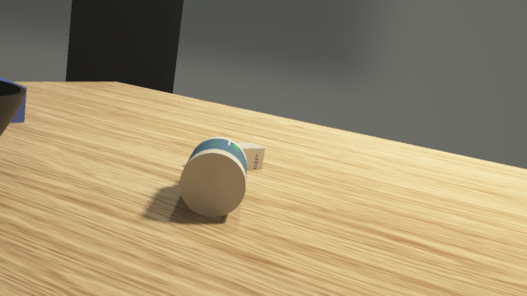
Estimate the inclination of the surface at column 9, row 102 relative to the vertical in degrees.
14
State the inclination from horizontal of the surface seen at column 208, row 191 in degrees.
90
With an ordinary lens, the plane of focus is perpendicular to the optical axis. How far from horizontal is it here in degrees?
79
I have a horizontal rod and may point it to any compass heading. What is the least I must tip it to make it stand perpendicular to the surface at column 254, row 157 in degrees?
0
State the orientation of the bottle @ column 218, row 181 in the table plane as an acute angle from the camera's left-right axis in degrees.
89
